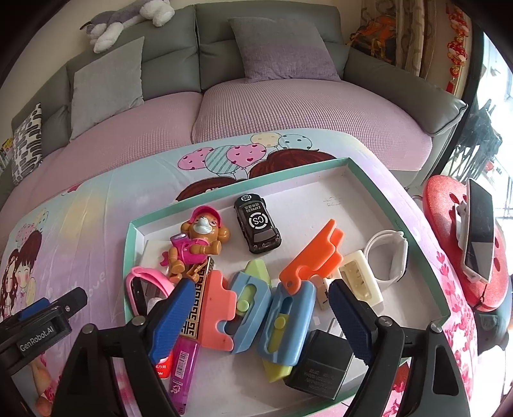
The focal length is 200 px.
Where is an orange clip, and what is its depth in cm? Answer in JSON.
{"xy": [319, 258], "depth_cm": 14.7}
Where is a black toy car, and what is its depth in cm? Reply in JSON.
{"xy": [260, 232], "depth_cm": 17.9}
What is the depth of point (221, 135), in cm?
39.6
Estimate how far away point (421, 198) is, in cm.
27.9
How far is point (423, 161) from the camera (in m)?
0.518
